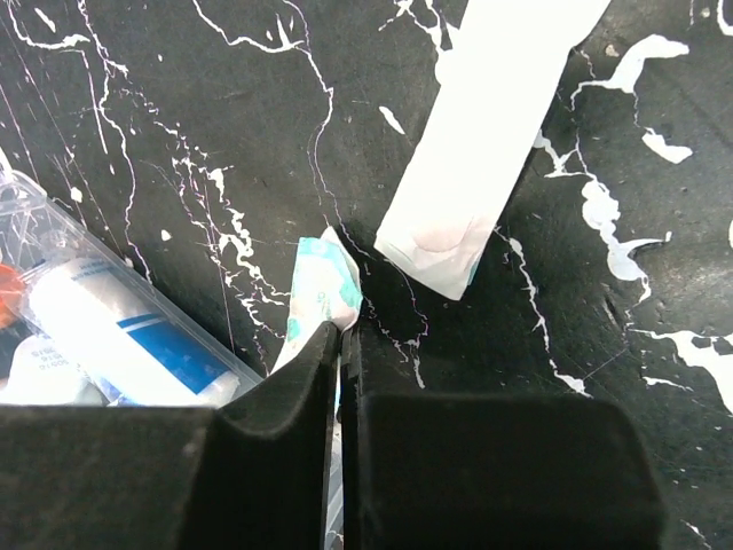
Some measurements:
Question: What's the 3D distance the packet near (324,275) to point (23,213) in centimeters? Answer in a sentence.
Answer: Measured point to point, the packet near (324,275) and point (23,213) are 14.9 cm apart.

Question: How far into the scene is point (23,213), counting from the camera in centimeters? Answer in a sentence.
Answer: Point (23,213) is at a depth of 19.4 cm.

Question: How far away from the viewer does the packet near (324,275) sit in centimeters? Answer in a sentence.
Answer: The packet near (324,275) sits 13.9 cm from the camera.

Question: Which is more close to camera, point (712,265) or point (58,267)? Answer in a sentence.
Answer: In the comparison between point (712,265) and point (58,267), the closer to the camera is point (712,265).

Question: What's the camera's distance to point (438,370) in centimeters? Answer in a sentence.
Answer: Measured from the camera, point (438,370) is 14.9 cm away.

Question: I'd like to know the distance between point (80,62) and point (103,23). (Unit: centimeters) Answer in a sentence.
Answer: A straight line from point (80,62) to point (103,23) would be 1.9 cm long.

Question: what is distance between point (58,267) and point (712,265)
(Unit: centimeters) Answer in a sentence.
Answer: distance from point (58,267) to point (712,265) is roughly 21.3 cm

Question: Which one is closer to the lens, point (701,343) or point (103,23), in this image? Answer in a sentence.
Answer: Of point (103,23) and point (701,343), the one nearer the lens is point (701,343).

